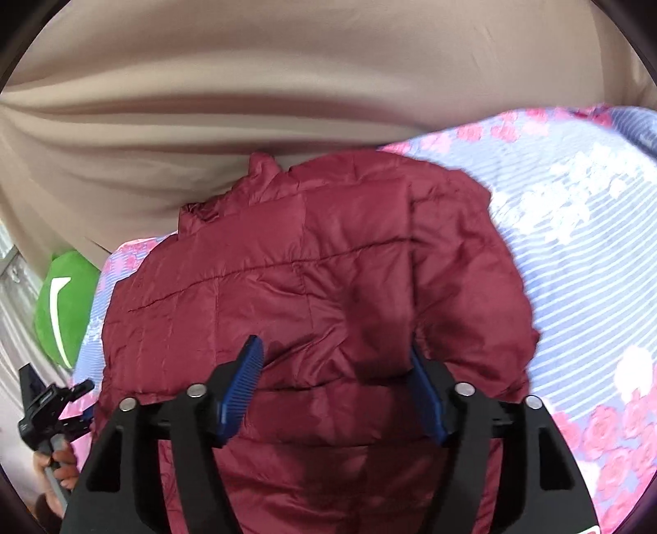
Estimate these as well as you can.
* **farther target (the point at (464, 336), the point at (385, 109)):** point at (385, 109)
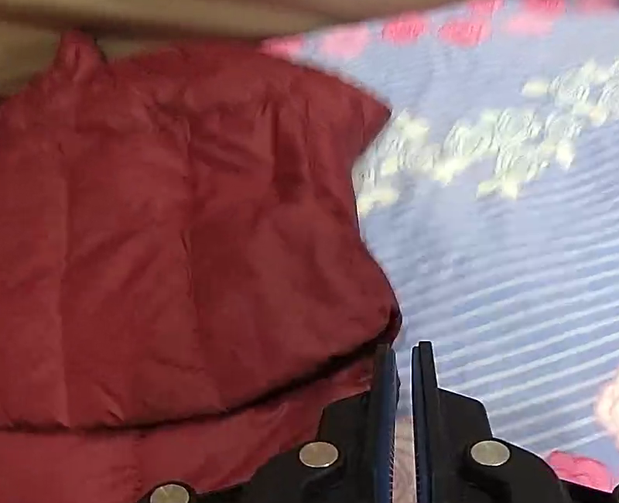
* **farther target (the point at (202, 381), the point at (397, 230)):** point at (397, 230)
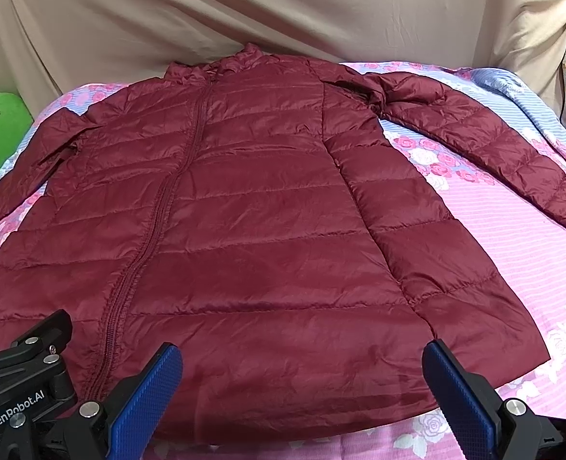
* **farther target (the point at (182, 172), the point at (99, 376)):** point at (182, 172)
